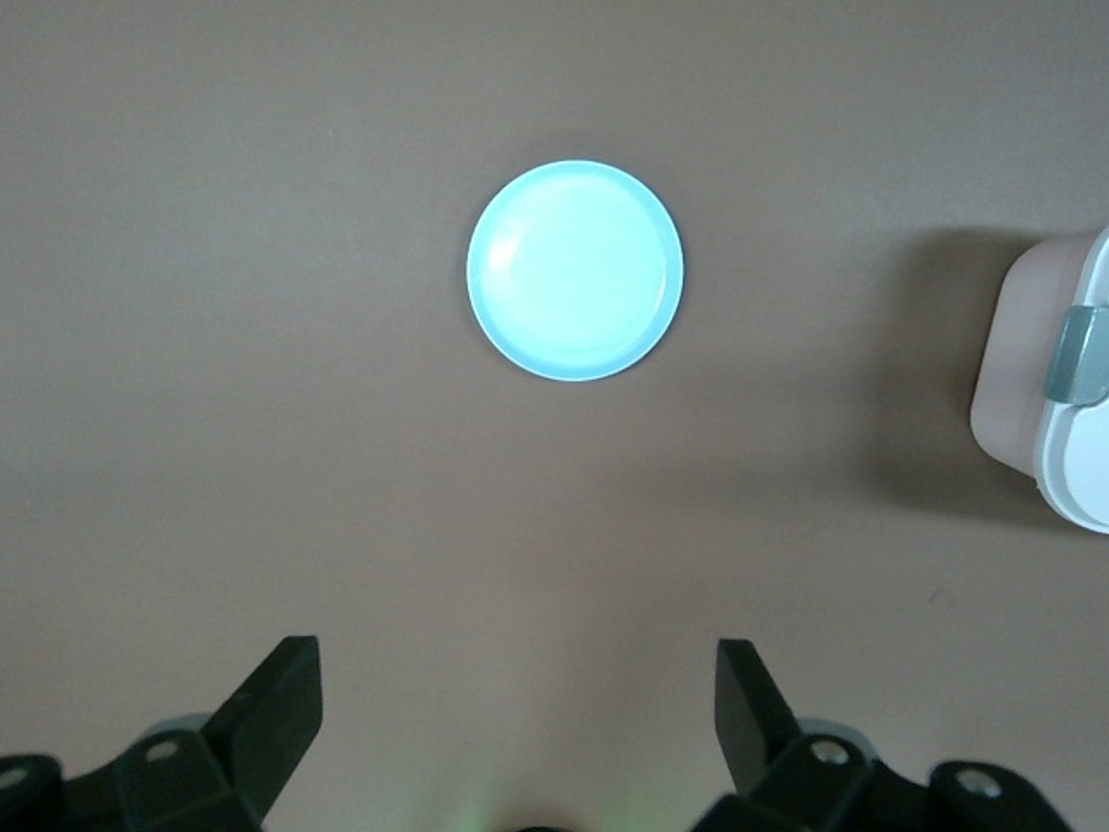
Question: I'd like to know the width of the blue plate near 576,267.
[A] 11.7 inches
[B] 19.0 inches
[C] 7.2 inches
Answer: [C] 7.2 inches

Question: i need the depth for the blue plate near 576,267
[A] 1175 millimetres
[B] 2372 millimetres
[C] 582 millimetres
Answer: [C] 582 millimetres

